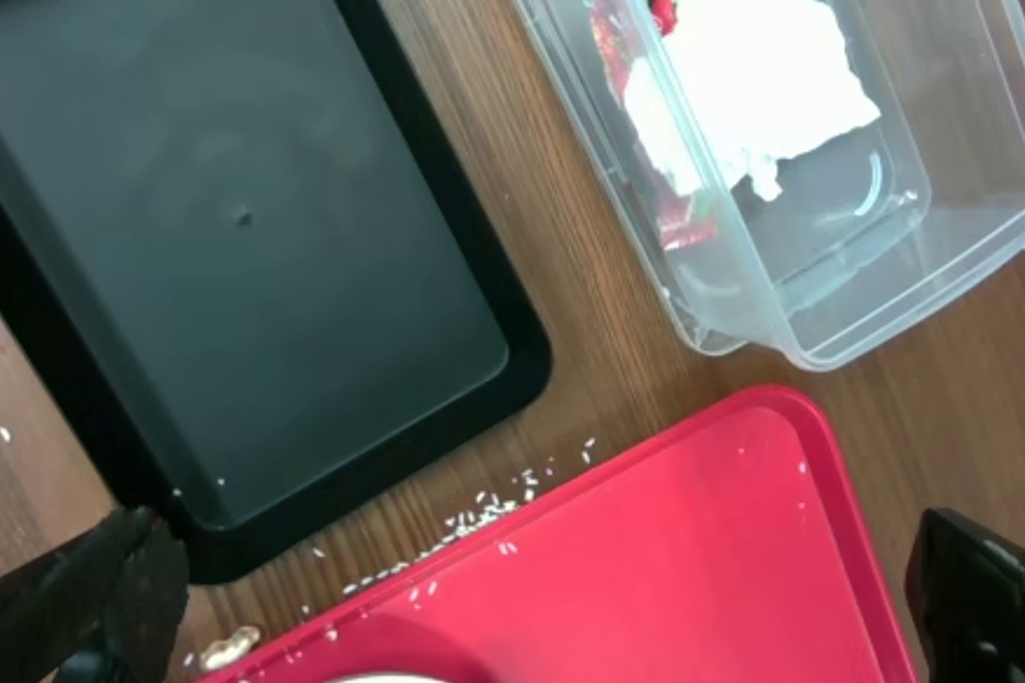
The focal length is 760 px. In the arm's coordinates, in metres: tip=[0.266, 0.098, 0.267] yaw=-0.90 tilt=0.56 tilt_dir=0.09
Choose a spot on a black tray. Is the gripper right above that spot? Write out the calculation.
Black tray: at (120, 54)
Where the gripper would land: (353, 352)
Gap right in the image: about -0.100 m
Gap up in the image: about 0.131 m
Image right, in the arm's axes = (cos(yaw), sin(yaw)) = (cos(-0.90), sin(-0.90)) = (0.622, -0.783)
Image up, in the arm's axes = (-sin(yaw), cos(yaw)) = (0.783, 0.622)
Move = gap right * image right + gap up * image up = -0.100 * (0.622, -0.783) + 0.131 * (0.783, 0.622) = (0.040, 0.160) m
Goal = tip + move = (0.266, 0.098) + (0.040, 0.160) = (0.306, 0.258) m
Distance to move = sqrt(0.040^2 + 0.160^2) = 0.165 m
Lined up (within 0.02 m)? 0.165 >= 0.02, so no
